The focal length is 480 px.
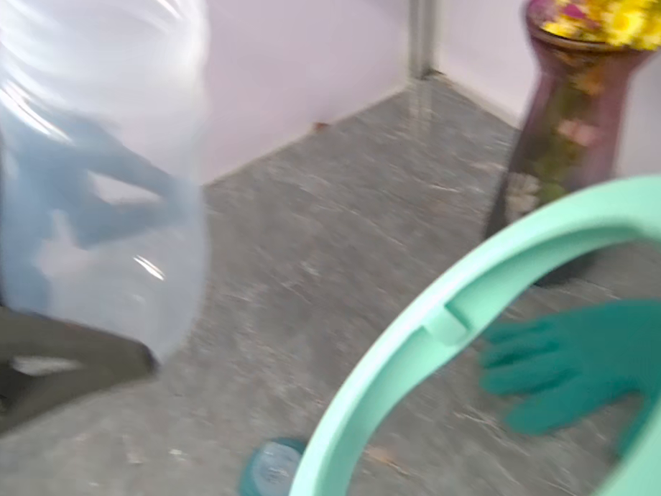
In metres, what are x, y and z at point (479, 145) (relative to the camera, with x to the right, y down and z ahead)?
(0.180, -0.114, 0.632)

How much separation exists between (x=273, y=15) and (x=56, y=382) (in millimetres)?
563

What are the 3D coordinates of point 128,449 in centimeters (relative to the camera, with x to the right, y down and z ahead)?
(-17.9, 16.6, 39.7)

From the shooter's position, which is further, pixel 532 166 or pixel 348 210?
pixel 348 210

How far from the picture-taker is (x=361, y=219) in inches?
22.22

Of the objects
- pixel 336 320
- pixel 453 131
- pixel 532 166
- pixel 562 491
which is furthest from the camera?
pixel 453 131

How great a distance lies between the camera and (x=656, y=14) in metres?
0.305

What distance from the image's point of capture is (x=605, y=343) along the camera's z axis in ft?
1.335

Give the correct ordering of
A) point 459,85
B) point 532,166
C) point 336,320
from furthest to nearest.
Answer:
point 459,85
point 336,320
point 532,166

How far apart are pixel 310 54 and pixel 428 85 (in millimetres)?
180

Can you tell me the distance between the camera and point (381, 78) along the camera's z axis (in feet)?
2.494

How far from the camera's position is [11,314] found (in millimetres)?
151

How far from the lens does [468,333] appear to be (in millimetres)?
106

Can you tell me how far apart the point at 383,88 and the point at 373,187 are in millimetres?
231

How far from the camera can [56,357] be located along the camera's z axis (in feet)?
0.506

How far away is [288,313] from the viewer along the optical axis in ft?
1.586

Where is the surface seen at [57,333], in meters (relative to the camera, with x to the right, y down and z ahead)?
(-0.093, 0.027, 0.153)

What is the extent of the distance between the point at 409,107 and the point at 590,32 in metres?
0.387

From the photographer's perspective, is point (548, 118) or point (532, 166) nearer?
point (548, 118)

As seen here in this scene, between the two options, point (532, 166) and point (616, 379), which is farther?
point (532, 166)

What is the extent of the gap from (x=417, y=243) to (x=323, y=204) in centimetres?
12.6

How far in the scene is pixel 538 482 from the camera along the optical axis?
1.152 ft

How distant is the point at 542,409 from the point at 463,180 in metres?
0.286
